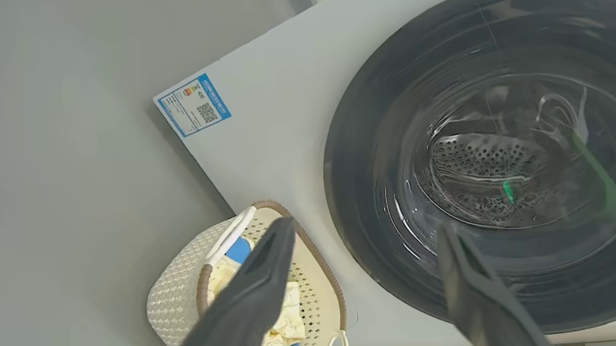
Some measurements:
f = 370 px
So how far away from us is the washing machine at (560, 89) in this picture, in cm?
Around 41.1 centimetres.
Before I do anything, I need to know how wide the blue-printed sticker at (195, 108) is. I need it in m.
Around 0.062 metres.
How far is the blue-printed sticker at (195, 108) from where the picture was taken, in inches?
Around 20.3 inches.
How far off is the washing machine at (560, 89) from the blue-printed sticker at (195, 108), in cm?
Around 46.5 centimetres.
